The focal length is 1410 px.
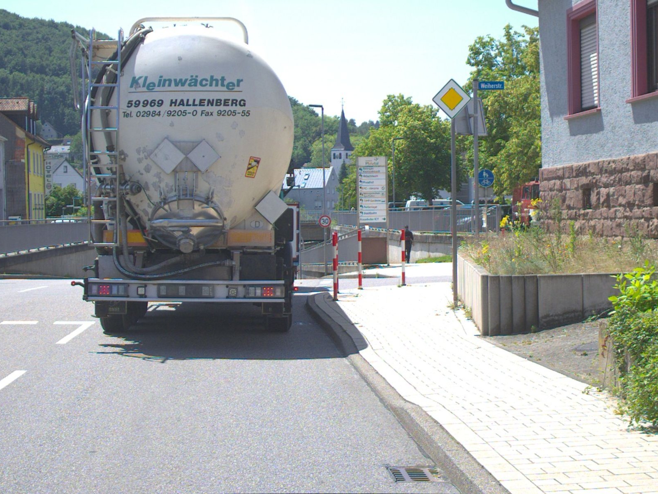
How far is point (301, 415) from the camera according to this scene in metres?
11.0

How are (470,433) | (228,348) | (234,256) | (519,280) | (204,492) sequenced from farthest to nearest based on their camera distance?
(234,256)
(228,348)
(519,280)
(470,433)
(204,492)

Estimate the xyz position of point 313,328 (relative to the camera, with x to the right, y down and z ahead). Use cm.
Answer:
(-22, 112, 1945)

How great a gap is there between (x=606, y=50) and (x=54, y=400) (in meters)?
12.8

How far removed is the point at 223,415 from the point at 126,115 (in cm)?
581

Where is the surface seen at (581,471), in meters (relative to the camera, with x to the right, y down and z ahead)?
(1.40, 1.23, 7.79)

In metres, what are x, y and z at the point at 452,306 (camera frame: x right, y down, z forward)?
(1.83, 0.87, 20.84)

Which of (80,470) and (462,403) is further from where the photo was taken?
(462,403)

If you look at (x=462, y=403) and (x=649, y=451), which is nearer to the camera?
(x=649, y=451)

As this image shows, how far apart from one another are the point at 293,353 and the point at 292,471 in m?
7.34

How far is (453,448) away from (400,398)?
311 centimetres

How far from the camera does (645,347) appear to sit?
31.1 ft

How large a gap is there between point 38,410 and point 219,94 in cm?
558

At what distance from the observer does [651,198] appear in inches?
753

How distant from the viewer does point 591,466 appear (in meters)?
7.84

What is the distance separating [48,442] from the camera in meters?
9.71

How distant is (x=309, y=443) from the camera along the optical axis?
971cm

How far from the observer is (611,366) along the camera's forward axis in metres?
10.7

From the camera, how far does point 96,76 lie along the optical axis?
1579 centimetres

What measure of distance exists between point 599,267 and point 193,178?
4764 millimetres

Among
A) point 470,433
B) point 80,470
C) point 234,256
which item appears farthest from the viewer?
point 234,256

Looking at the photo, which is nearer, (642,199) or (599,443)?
(599,443)

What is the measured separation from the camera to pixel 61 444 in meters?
9.52
